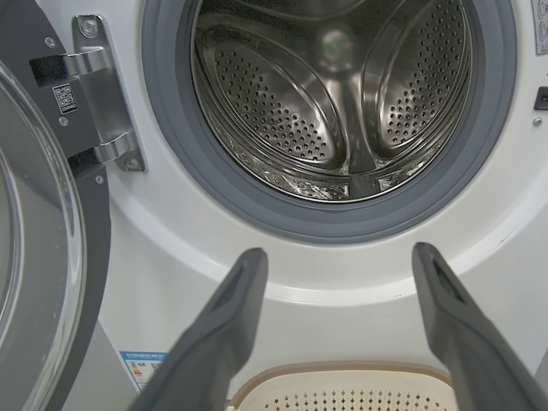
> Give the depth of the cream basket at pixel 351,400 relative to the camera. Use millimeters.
472 mm
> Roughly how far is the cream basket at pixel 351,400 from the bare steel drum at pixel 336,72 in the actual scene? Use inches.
19.4 in
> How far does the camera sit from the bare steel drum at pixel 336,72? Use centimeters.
60.9 cm
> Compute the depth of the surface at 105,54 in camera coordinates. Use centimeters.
32.3 cm
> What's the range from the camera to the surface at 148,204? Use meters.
0.404 m
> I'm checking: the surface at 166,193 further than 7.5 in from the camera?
Yes
